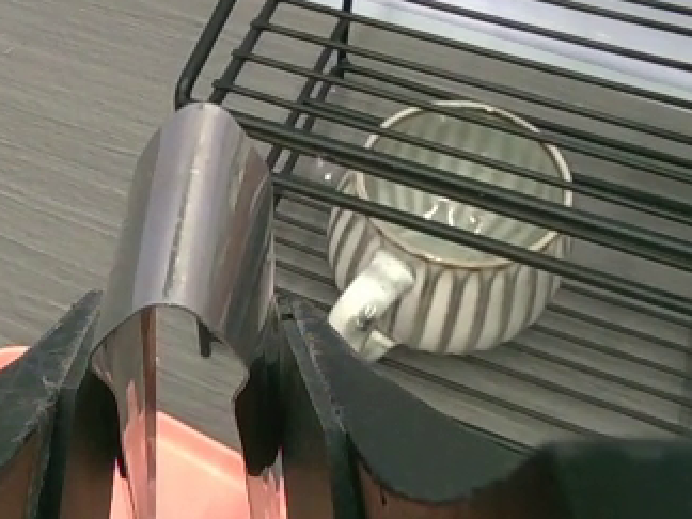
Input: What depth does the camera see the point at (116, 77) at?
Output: Maybe 0.481 m.
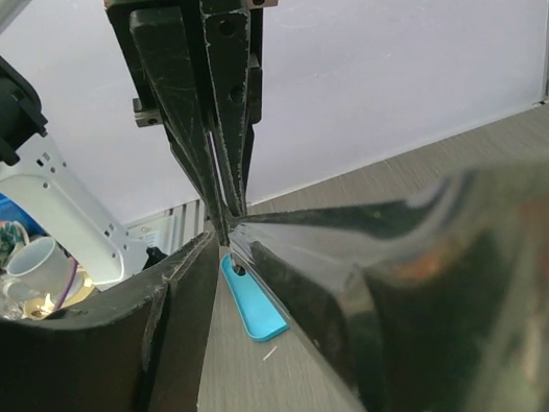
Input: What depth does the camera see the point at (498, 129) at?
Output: Maybe 0.701 m.
